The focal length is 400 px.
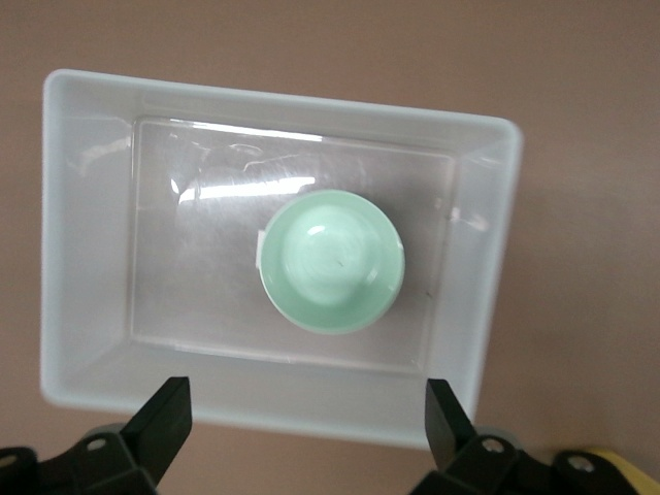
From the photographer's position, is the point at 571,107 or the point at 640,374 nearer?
the point at 571,107

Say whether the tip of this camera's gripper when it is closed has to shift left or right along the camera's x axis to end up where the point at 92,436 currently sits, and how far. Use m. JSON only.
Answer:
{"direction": "left", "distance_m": 0.055}

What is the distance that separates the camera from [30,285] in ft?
1.252

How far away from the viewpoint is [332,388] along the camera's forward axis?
366 mm

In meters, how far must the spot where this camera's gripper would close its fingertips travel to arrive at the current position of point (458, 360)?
0.197

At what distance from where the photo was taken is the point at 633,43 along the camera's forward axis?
34.4 centimetres

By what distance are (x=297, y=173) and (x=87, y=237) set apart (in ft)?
0.593

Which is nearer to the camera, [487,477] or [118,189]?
[487,477]

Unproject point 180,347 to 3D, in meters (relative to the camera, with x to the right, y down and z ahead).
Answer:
(-0.149, 0.093, 0.389)

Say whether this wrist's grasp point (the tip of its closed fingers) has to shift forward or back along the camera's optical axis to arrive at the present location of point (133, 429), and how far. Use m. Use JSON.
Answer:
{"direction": "back", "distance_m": 0.048}

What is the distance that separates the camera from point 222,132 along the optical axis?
1.174 ft

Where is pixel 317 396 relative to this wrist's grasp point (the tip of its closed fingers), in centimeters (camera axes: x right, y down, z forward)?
(-0.4, 6.4, 18.3)

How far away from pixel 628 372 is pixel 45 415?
0.581m

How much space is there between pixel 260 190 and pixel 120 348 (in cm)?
20.0

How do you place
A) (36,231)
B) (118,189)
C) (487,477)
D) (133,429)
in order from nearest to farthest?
(487,477)
(133,429)
(118,189)
(36,231)

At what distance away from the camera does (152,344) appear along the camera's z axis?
388mm

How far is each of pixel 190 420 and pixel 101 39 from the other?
35.3cm

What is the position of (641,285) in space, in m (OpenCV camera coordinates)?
(0.292, 0.031, 0.374)

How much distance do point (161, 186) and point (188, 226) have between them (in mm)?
44

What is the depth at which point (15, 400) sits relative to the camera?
1.309 feet

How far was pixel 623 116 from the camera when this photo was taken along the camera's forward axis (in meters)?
0.352

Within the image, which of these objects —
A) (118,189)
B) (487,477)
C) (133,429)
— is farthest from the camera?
(118,189)

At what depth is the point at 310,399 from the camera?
1.113ft

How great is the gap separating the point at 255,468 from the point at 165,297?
198 mm

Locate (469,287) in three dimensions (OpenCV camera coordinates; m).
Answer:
(0.108, 0.028, 0.317)

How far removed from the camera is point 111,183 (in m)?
0.339

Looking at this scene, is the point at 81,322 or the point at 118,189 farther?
the point at 118,189
